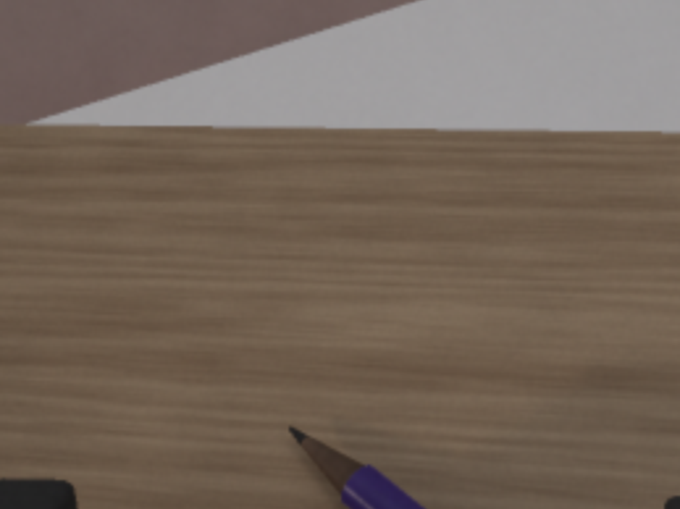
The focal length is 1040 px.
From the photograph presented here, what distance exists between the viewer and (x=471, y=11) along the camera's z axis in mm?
222

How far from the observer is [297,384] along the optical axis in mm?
174

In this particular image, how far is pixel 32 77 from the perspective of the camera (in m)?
0.655

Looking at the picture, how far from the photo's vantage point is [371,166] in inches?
7.88

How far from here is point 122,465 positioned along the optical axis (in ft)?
0.562

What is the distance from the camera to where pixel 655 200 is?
0.596 ft

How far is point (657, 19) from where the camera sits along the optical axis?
8.26 inches

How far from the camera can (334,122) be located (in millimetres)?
210
